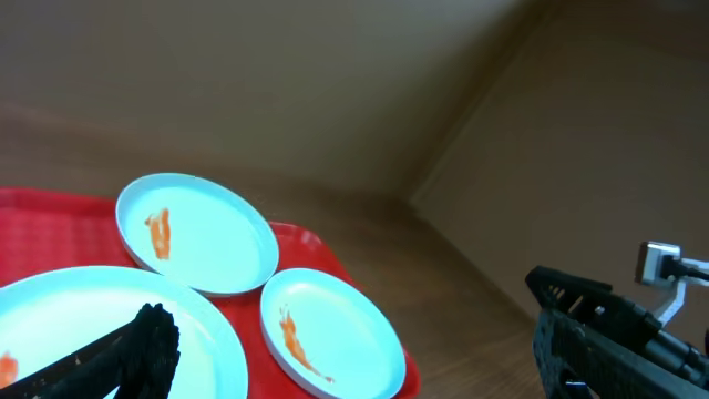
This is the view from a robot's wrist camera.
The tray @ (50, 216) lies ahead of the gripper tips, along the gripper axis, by 0.221 m.
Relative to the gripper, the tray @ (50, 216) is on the left.
